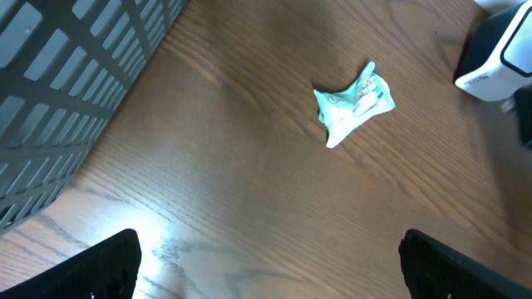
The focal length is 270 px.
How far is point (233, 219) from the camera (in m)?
0.357
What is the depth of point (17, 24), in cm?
10.6
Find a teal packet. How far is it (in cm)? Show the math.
Location: (350, 106)
Opposite edges: (320, 120), (387, 86)
Apparent size = √((387 − 320)² + (120 − 86)²) = 75 px
Actual size ≈ 10.4 cm
Distance = focal length × actual size / apparent size = 270 × 10.4 / 75 = 37.4 cm
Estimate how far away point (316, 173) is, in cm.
38.4
